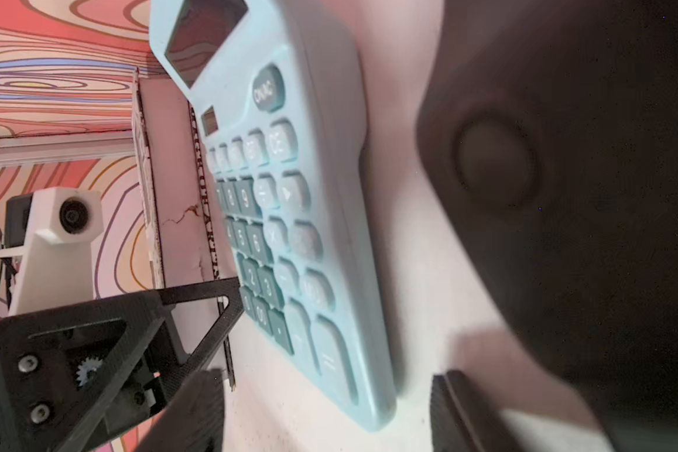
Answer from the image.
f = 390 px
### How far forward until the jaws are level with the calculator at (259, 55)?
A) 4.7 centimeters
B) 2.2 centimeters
A

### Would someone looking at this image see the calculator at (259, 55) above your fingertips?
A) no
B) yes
B

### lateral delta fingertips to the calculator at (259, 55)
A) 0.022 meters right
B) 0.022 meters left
B

